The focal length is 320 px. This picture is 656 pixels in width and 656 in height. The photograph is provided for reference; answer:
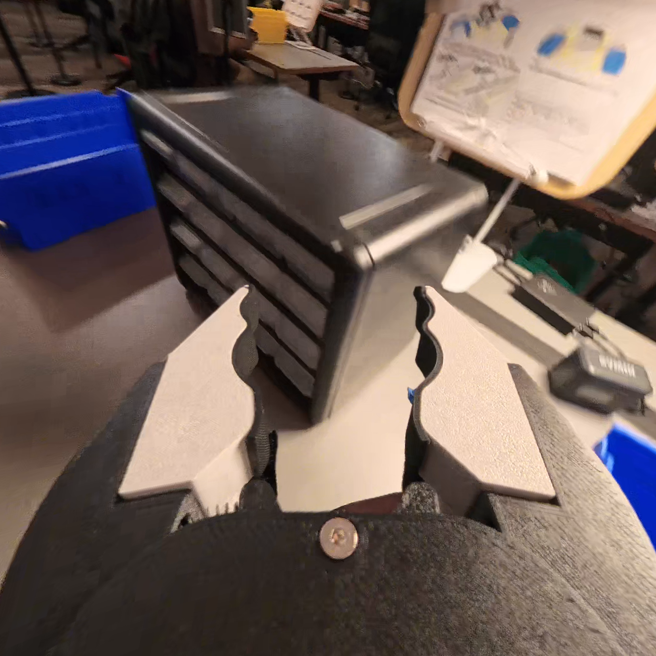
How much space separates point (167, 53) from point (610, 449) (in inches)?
109.80

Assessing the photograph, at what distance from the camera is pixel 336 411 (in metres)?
0.337

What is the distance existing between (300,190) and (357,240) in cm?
5.7

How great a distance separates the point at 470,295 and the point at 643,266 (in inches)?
110.88

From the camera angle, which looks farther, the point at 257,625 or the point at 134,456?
the point at 134,456

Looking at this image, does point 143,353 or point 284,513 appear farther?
point 143,353

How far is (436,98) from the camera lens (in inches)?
18.88

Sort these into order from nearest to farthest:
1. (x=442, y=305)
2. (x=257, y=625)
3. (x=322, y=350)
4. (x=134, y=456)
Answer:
1. (x=257, y=625)
2. (x=134, y=456)
3. (x=442, y=305)
4. (x=322, y=350)

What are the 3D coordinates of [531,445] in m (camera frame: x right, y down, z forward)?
(0.045, 0.026, 0.069)

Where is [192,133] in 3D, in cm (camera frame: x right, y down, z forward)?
(-9.6, -13.9, 22.8)

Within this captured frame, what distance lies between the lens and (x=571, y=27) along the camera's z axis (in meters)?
0.356

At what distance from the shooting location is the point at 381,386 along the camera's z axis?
364 mm

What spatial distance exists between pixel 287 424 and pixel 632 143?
0.505m

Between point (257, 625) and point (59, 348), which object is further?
point (59, 348)

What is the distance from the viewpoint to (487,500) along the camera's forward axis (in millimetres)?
61

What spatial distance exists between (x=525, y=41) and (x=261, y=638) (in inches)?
23.22

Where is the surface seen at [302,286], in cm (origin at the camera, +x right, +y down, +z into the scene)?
(-1.7, -2.9, 22.3)

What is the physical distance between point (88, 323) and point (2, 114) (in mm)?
380

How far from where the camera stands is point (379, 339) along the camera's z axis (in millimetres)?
270

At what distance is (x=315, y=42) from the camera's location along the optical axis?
4.420m

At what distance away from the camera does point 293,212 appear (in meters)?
0.179

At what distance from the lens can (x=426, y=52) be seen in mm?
472

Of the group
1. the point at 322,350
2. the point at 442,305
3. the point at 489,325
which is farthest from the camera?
the point at 489,325
